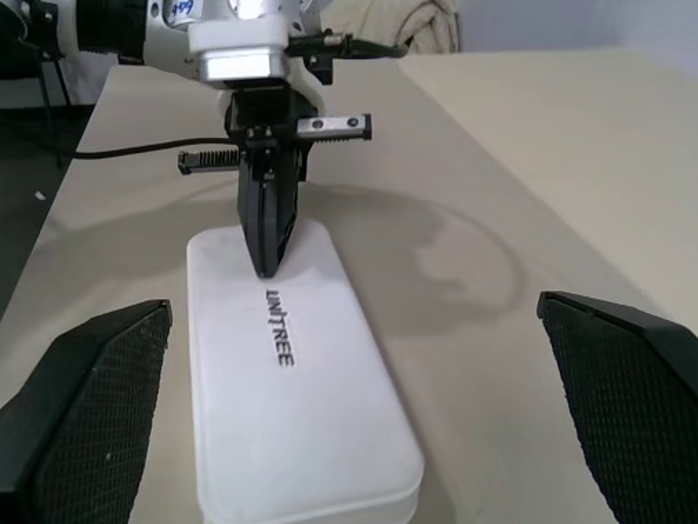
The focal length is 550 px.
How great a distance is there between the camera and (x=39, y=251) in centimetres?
36.5

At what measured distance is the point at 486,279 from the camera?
35.9 centimetres

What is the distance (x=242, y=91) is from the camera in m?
0.298

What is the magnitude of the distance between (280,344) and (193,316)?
51 millimetres

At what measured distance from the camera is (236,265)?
1.018 ft

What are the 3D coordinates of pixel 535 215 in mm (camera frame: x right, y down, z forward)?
(146, -36, 436)

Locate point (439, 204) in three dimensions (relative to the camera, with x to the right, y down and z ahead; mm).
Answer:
(71, -45, 439)

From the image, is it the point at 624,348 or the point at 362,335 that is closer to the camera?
the point at 624,348

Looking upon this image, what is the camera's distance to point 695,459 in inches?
2.56

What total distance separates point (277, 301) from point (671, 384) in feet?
0.757

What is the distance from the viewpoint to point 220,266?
0.309m

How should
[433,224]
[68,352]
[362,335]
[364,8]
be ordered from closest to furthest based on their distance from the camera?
[68,352]
[362,335]
[433,224]
[364,8]

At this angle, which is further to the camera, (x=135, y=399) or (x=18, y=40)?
(x=18, y=40)

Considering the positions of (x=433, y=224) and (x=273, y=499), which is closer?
(x=273, y=499)

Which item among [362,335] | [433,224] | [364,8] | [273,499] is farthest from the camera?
[364,8]

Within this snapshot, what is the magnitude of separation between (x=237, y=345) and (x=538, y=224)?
0.874 feet

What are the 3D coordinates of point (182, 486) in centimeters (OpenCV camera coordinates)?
(-7.2, 9.7, 23.0)

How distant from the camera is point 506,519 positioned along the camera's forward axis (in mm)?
221

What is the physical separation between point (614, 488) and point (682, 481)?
1.5 centimetres

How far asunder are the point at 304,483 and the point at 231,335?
0.088 metres

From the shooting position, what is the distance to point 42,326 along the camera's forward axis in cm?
31.0

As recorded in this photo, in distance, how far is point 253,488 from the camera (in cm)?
19.9

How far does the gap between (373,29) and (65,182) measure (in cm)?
100.8
